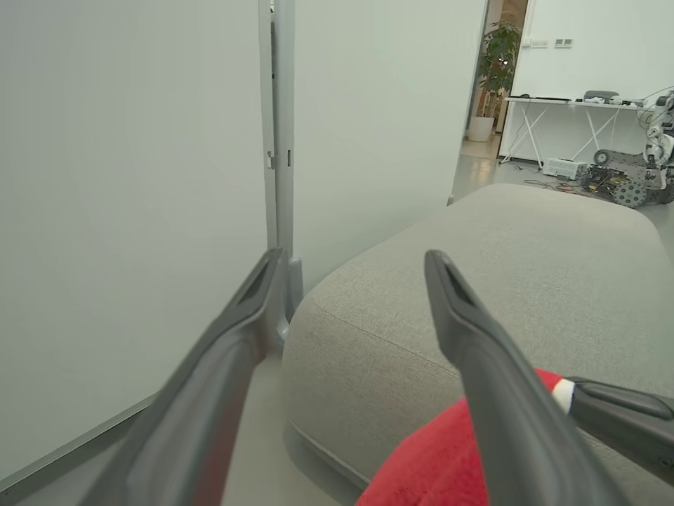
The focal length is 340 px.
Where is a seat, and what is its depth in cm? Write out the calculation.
Position in the image: (528, 266)
Opposite edges: (281, 376), (671, 266)
Apparent span = sqrt((671 - 281)^2 + (376 - 266)^2) = 405 px
Actual span: about 71.9 cm
Distance = focal length * actual span / apparent span = 340 * 71.9 / 405 = 60.4 cm
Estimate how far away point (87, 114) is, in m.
0.437
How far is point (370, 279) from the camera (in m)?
0.531
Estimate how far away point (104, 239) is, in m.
0.495
